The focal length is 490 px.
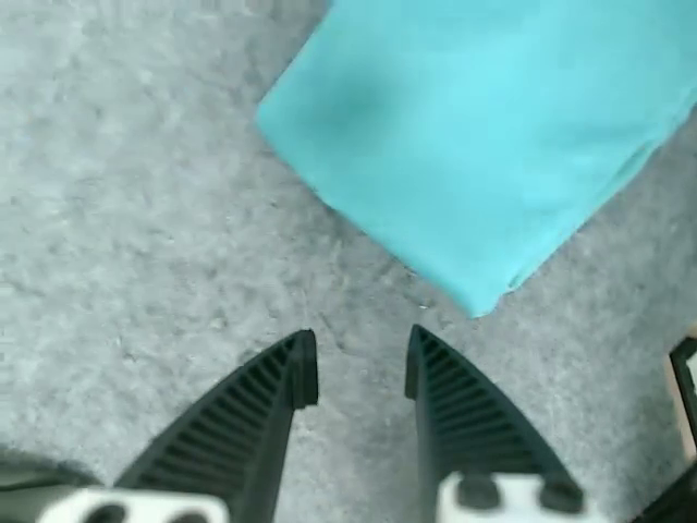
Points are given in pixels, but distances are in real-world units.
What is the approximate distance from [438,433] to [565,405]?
204 mm

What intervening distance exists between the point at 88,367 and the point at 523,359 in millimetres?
244

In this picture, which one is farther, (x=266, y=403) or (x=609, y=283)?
(x=609, y=283)

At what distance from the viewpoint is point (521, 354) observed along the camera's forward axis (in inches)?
10.41

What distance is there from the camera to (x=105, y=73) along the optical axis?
0.268 metres

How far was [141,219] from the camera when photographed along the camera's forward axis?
0.274 m

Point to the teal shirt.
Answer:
(480, 143)

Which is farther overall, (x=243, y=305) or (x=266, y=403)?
(x=243, y=305)

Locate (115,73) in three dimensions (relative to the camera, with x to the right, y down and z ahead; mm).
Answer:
(-125, -103, 267)

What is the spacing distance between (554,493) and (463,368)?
40mm

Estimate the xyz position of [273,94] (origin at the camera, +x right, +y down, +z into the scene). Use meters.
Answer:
(-0.038, -0.088, 0.255)

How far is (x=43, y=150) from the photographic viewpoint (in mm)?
274

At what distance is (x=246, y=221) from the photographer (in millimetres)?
269

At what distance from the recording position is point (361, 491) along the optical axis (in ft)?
0.911

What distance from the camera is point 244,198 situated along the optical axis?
0.879 feet

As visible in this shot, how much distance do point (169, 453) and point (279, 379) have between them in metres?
0.031

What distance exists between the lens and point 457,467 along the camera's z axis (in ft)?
0.271
